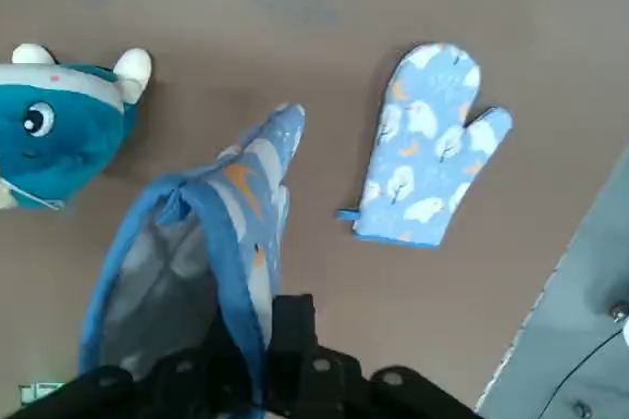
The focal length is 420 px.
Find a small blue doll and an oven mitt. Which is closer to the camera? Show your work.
Small blue doll: pixel (34, 125), depth ≈ 30.0 cm
Oven mitt: pixel (428, 158), depth ≈ 53.0 cm
Comparison: 30.0 < 53.0
Answer: small blue doll
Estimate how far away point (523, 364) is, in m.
1.93
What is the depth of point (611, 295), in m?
1.81
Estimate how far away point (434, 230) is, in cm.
57.7
